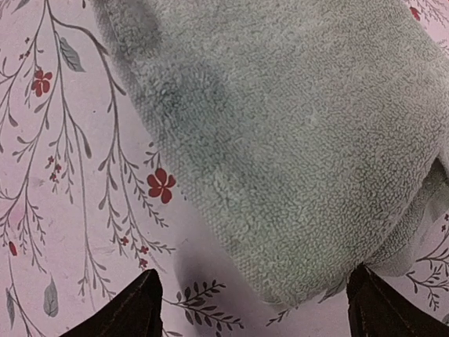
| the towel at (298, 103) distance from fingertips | 7.1 cm |
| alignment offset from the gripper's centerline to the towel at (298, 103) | right by 1.6 cm, up by 6.0 cm |
